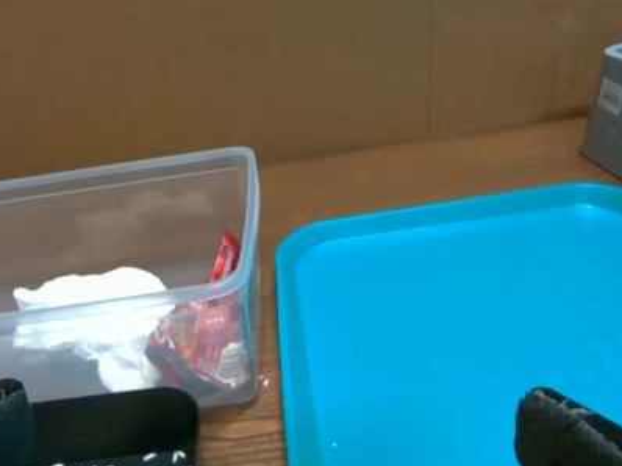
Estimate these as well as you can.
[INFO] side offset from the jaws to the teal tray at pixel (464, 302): Right: 131 millimeters.
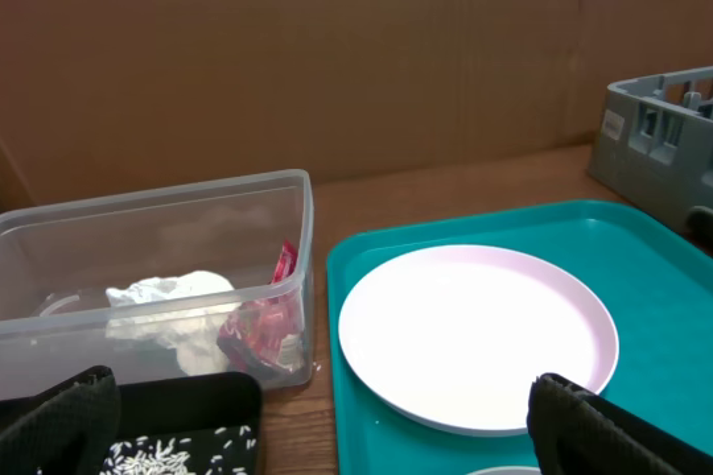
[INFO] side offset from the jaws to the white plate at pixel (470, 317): Right: 112 millimeters.
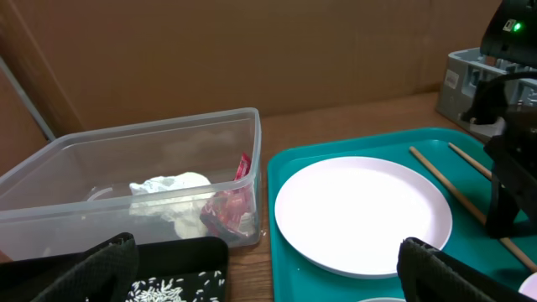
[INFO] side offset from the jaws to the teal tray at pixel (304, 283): Right: 34 millimeters.
